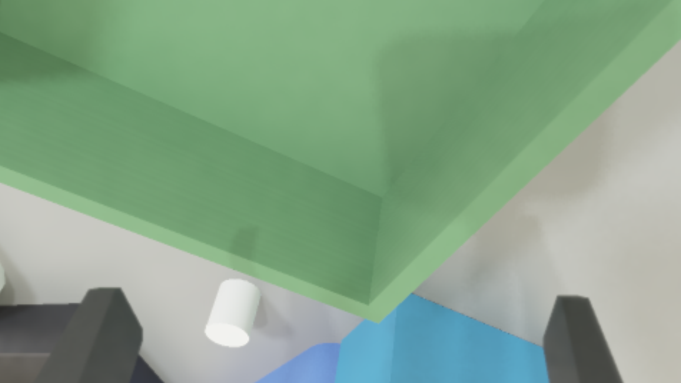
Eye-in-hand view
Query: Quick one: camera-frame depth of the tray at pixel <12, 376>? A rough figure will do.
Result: 15in
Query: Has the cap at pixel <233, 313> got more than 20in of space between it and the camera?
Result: no
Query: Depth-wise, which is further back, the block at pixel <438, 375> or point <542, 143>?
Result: the block at pixel <438, 375>
